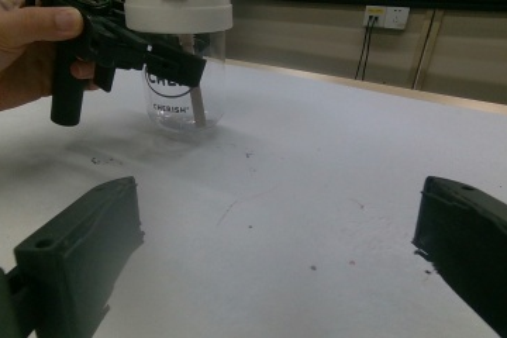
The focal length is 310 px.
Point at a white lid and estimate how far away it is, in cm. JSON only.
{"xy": [168, 17], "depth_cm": 21.3}
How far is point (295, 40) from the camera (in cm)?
151.6
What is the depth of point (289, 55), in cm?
157.1
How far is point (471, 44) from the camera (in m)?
1.21
